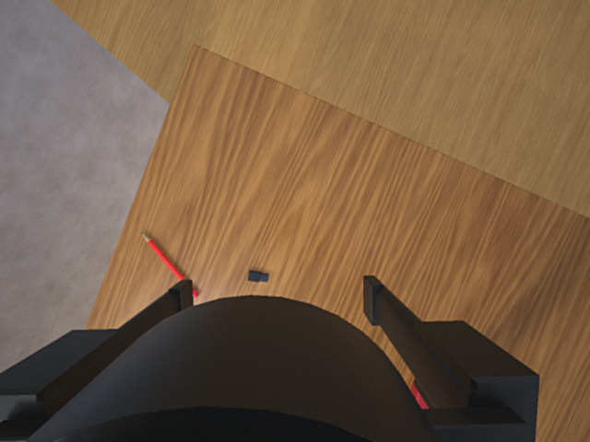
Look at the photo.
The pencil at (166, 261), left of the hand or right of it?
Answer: left
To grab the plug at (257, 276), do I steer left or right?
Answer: left
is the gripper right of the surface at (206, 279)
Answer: yes
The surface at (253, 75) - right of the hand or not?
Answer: no
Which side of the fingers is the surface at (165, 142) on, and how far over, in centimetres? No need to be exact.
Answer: left 17 cm
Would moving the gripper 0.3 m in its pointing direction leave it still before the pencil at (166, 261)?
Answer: no
